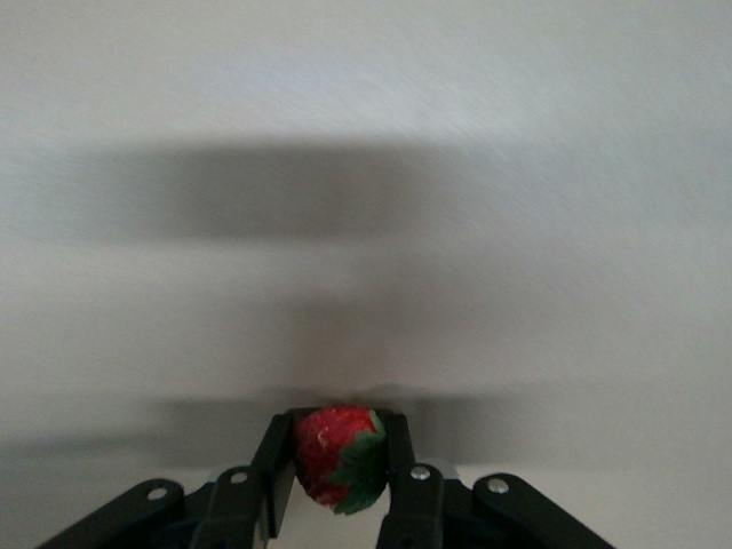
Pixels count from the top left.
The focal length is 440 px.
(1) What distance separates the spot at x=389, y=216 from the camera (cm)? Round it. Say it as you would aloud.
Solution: thirteen centimetres
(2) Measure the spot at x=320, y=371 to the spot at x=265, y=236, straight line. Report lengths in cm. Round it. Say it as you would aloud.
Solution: five centimetres
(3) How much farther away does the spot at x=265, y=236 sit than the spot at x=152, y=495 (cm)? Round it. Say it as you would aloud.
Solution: three centimetres
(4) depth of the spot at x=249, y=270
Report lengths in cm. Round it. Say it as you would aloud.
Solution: fourteen centimetres
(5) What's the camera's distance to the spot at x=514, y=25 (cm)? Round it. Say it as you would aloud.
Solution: twelve centimetres
